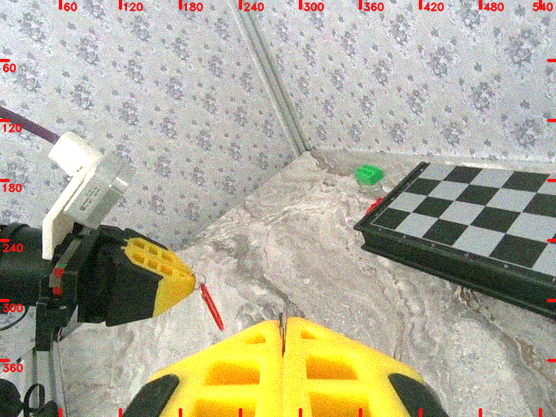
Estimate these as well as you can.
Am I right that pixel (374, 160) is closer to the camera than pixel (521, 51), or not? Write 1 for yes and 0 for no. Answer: 0
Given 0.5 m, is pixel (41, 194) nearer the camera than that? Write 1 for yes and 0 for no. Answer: 0
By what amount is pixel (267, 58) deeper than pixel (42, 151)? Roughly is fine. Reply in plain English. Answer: Pixel (267, 58) is farther by 0.22 m.
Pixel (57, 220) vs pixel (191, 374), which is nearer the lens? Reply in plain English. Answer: Pixel (191, 374) is nearer.
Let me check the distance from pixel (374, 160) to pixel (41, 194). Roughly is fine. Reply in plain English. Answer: Somewhere around 0.67 m.
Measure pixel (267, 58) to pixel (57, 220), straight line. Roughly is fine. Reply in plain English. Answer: Around 0.74 m, point to point.
